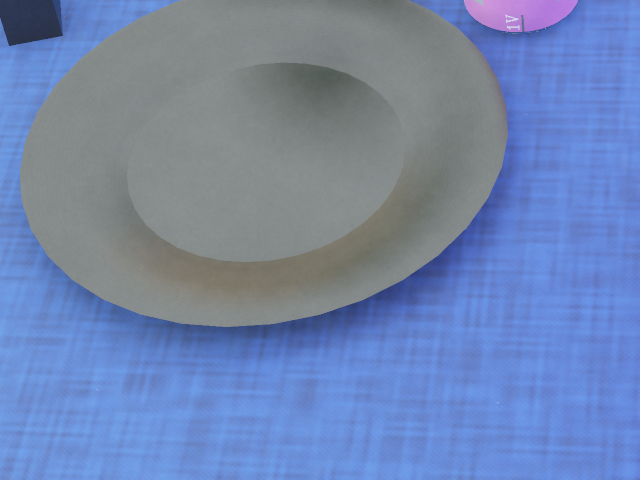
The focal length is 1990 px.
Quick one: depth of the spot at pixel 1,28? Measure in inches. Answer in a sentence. I'd estimate 46.4 inches.
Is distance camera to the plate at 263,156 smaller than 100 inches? Yes.
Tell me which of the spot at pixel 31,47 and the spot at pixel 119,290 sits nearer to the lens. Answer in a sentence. The spot at pixel 119,290 is in front.
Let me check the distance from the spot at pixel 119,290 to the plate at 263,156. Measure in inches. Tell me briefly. 4.8 inches
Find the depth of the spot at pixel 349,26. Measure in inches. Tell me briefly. 44.2 inches or so.
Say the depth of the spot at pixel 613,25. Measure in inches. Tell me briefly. 43.8 inches from the camera.
